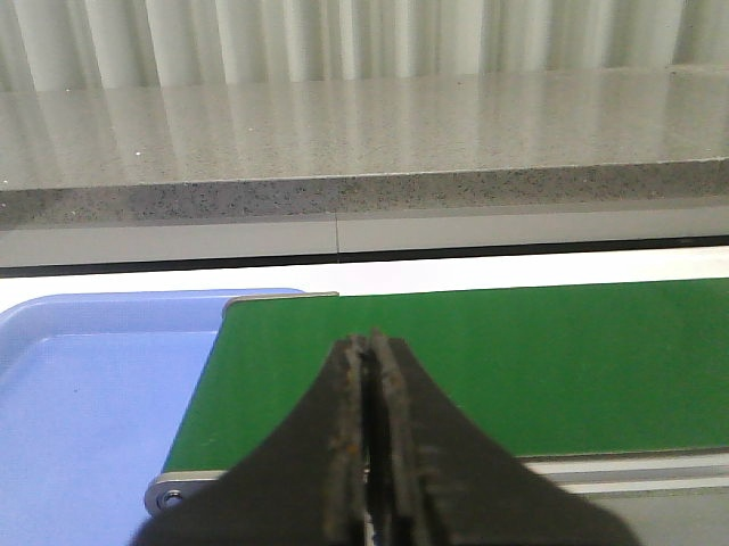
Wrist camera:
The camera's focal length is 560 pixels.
Please tell me the depth of the point at (375, 309) as seen from the camera. (in metres) Leave out the unit. 0.363
How much further away from here is the point at (455, 342) than the point at (279, 436)? (in metres) Leave out the unit. 0.250
What distance is the point at (87, 237) from the camera at? (in metres) Leave out the unit. 0.555
Which of these is closer to the viewer: the point at (65, 283) or the point at (197, 402)? point at (197, 402)
Give the 3D distance separating the point at (522, 295) and the point at (455, 342). (in metres) Leave out the unit. 0.072
The point at (279, 436) to the point at (375, 309), how far? (in metres) Leave out the unit. 0.287
How far away does the point at (522, 295) sit from the point where this was shot? (in metres) Leave out the unit. 0.371
Find the distance between the point at (87, 237) and the point at (65, 283). (in metres) Leave out the unit. 0.049
